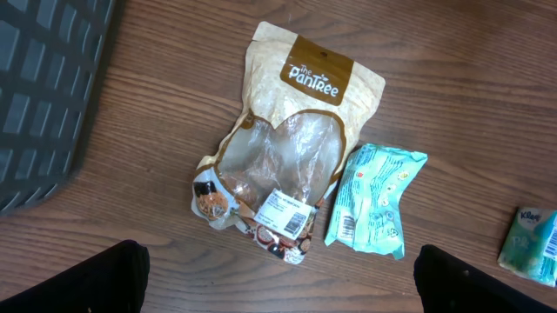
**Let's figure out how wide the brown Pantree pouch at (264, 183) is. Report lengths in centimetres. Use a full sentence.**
The brown Pantree pouch at (264, 183) has a width of 11.9 cm.

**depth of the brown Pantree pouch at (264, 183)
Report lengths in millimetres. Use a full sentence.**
From where the picture was taken, the brown Pantree pouch at (264, 183) is about 276 mm away.

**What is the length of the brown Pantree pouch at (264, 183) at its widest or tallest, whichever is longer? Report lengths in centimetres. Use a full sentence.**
The real-world length of the brown Pantree pouch at (264, 183) comes to approximately 21.2 cm.

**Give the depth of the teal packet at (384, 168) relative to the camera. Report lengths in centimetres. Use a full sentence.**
From the viewpoint of this photo, the teal packet at (384, 168) is 28.6 cm away.

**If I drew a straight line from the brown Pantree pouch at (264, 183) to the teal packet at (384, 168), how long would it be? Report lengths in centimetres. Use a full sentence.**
In the real scene, the brown Pantree pouch at (264, 183) and the teal packet at (384, 168) are separated by 12.2 cm, point to point.

